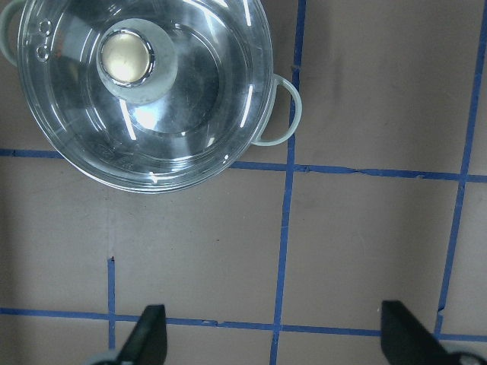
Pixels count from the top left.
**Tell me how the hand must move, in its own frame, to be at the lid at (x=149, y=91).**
left 0.092 m / up 0.119 m / forward 0.143 m

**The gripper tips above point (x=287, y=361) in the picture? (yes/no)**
yes

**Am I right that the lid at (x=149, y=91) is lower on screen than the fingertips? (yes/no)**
no

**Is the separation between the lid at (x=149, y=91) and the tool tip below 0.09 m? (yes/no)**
no

